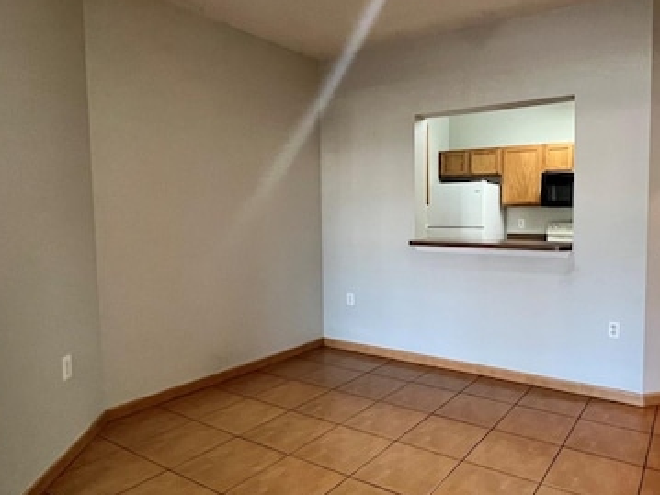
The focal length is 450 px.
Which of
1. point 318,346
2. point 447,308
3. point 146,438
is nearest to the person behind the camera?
point 146,438

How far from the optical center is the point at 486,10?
113 inches

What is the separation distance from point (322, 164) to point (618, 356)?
2896 millimetres

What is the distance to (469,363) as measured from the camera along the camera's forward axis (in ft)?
11.2

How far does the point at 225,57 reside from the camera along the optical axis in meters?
3.50

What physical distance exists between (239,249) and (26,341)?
1.60 m

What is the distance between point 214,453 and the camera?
8.42ft

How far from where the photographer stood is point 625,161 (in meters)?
2.55

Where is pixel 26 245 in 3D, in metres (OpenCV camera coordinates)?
(-1.26, -0.01, 2.27)

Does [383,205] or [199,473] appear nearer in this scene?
[199,473]

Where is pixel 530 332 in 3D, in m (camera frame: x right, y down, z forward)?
(1.47, 0.61, 3.07)

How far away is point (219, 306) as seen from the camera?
11.7 feet

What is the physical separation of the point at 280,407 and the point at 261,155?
1923 mm

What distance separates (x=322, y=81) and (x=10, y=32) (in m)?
2.45

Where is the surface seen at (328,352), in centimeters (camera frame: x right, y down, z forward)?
(4, 95, 423)

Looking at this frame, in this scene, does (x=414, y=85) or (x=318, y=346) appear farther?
(x=318, y=346)

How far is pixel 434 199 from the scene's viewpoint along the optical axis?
546cm

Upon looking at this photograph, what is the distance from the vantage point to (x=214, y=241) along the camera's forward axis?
352 centimetres

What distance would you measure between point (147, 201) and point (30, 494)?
162 cm

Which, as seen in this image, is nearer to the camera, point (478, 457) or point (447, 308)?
point (478, 457)

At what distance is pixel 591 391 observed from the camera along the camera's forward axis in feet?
9.14

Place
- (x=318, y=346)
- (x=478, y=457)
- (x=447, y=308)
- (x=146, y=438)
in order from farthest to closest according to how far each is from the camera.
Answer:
1. (x=318, y=346)
2. (x=447, y=308)
3. (x=146, y=438)
4. (x=478, y=457)

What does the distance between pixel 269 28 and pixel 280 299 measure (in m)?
2.12
